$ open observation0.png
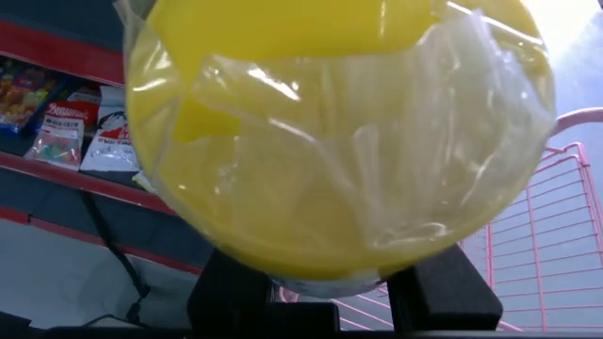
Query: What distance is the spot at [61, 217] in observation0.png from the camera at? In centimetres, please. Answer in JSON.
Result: {"result_cm": 105.0}
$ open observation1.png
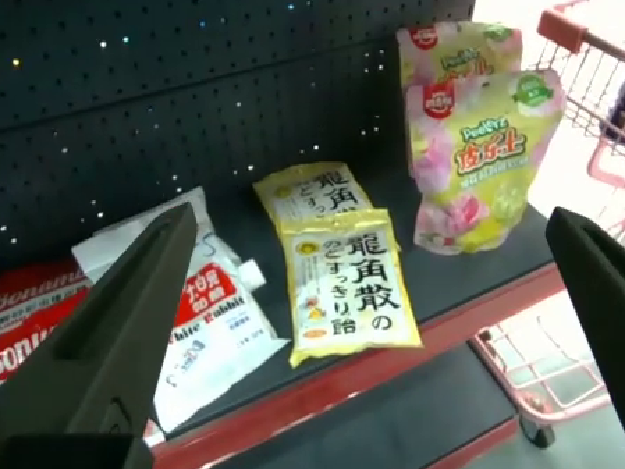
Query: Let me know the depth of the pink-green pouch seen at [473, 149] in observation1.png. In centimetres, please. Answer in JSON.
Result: {"result_cm": 46.7}
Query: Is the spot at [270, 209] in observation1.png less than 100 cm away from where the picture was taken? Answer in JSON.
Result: {"result": true}
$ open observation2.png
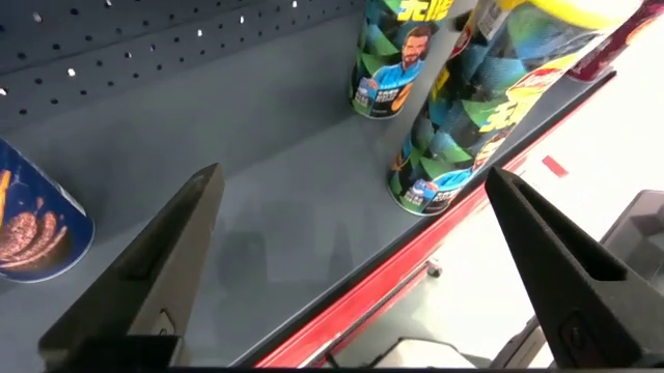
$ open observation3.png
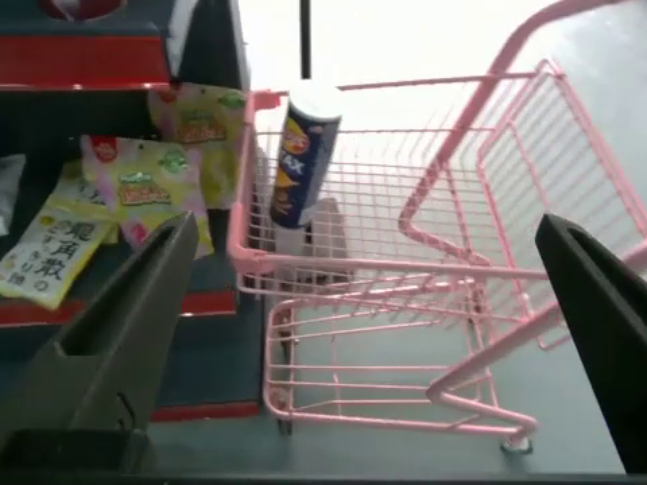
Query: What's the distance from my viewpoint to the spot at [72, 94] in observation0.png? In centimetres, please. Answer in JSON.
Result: {"result_cm": 76.9}
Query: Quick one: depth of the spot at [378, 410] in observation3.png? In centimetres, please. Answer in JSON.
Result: {"result_cm": 110.9}
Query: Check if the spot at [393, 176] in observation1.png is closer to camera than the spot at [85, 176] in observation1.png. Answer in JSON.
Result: {"result": false}
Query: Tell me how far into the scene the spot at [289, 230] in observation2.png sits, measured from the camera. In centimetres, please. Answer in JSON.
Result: {"result_cm": 29.0}
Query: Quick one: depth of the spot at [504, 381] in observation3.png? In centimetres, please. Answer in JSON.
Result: {"result_cm": 120.8}
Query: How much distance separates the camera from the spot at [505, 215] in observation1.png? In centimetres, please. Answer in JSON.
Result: {"result_cm": 51.9}
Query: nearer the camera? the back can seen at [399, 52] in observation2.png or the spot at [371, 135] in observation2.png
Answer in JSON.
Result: {"result": "back can seen at [399, 52] in observation2.png"}
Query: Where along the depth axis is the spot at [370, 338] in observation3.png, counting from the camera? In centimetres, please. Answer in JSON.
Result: {"result_cm": 122.6}
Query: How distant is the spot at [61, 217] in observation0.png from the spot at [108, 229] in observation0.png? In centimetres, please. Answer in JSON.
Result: {"result_cm": 16.8}
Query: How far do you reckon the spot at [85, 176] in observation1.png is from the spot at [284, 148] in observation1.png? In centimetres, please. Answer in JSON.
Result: {"result_cm": 24.2}
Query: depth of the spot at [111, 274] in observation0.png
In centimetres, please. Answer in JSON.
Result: {"result_cm": 104.4}
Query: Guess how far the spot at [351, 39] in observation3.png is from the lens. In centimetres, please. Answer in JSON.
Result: {"result_cm": 217.1}
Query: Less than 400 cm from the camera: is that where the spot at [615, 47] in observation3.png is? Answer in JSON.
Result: {"result": true}
